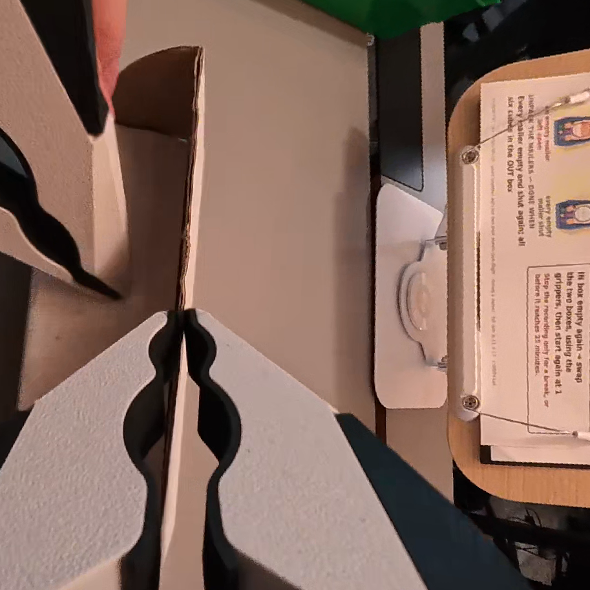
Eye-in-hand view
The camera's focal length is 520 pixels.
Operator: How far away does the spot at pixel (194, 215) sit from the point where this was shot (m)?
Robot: 0.152 metres.
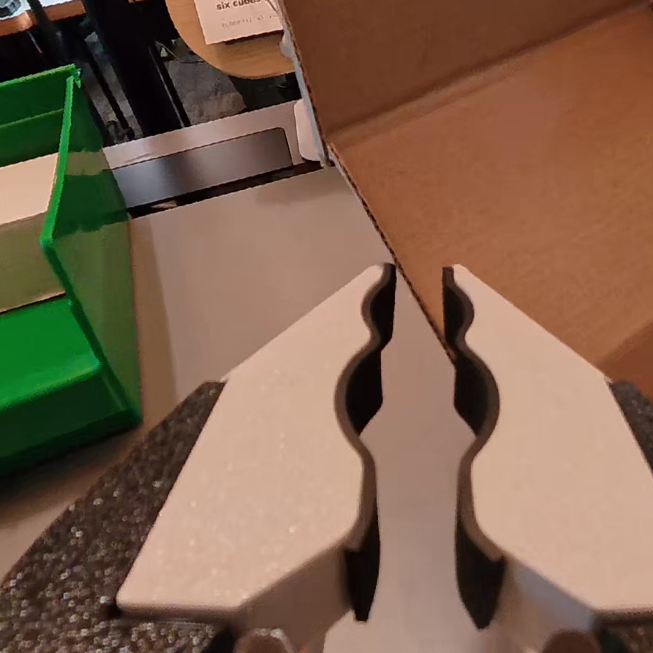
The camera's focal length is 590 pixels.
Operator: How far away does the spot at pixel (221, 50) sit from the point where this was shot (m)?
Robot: 0.397 metres.
